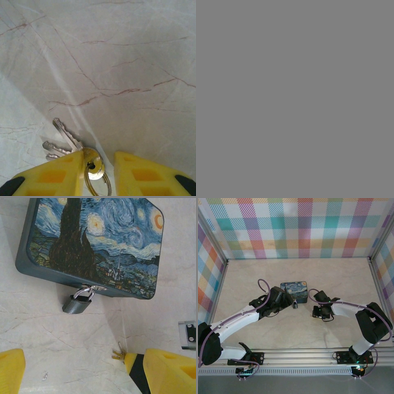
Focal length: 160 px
For the fingertips to be even with the blue-and-yellow printed box at (93, 242), the arm must advance one hundred three millimetres.
The left/right displacement of the blue-and-yellow printed box at (93, 242) relative to the tool tip is ten millimetres to the right.
To line up on the blue-and-yellow printed box at (93, 242), the camera view shows the gripper should go up.
